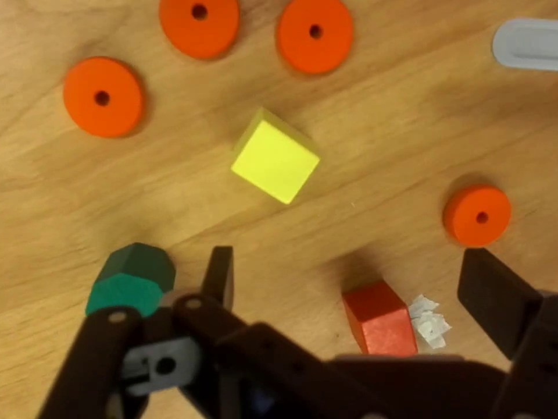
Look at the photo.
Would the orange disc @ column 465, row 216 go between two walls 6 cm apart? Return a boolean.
True

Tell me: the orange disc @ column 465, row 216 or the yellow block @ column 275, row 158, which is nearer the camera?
The yellow block is closer.

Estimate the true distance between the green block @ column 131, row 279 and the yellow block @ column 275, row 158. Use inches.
About 3.4 in apart.

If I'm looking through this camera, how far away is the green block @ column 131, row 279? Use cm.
Its depth is about 19.7 cm.

